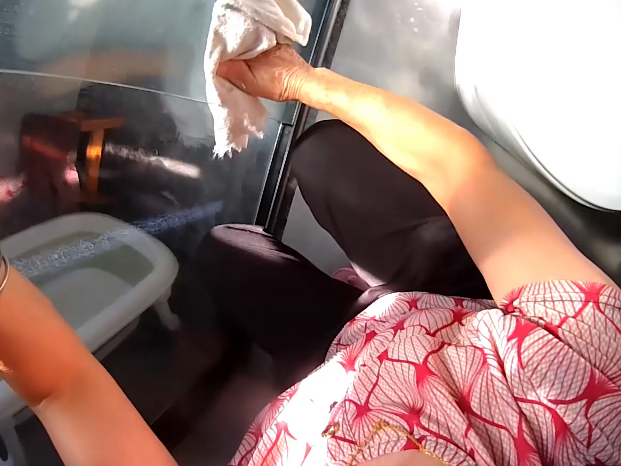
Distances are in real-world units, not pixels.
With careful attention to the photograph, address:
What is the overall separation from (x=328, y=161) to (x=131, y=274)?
702mm

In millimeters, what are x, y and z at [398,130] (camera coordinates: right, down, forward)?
(87, -100, 304)

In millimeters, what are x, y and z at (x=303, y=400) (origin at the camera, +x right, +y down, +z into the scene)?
(-4, 125, 223)

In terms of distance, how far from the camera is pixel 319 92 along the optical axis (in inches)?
13.46

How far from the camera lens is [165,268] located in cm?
71.8

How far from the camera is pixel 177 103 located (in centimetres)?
37.9

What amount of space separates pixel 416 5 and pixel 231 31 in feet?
1.610

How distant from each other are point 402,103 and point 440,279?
209mm

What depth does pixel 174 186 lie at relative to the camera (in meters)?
0.790

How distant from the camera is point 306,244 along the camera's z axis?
29.82 inches

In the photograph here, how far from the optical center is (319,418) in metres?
0.204

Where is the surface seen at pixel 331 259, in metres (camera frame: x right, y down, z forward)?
(0.049, 0.063, 0.764)

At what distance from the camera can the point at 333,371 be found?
9.57 inches

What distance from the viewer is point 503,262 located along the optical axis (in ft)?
0.624

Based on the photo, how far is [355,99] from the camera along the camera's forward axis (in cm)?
32.4
